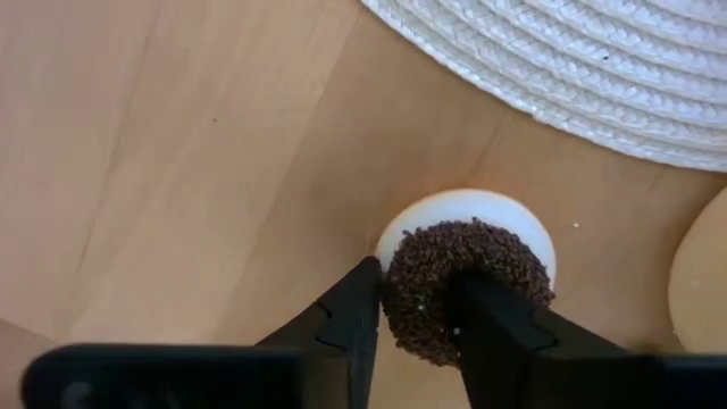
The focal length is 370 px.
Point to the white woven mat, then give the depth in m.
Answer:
(591, 80), 0.085 m

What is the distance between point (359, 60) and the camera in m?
0.088

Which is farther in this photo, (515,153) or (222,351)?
(515,153)

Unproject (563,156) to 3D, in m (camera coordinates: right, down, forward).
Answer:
(0.051, -0.014, 0.094)

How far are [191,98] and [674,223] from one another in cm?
13.2

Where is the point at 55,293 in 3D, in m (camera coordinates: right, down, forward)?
(-0.088, 0.024, 0.102)

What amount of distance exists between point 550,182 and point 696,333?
70 mm

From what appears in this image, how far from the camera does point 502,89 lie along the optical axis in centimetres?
9.1

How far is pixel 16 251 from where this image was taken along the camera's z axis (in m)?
0.099

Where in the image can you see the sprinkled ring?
[415, 284]

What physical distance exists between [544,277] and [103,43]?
0.117m

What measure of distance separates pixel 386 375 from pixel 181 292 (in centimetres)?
6.5

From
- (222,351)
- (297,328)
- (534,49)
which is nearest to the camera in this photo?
(222,351)

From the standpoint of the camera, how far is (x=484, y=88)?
90mm

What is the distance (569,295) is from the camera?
0.349ft

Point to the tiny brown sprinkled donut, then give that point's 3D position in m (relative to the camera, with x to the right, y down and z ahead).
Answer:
(500, 257), at (0.031, 0.011, 0.084)

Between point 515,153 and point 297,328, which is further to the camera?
point 515,153

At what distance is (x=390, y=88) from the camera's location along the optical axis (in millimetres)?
89

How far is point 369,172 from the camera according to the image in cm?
9.5

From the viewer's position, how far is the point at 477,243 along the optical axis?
8.4 centimetres
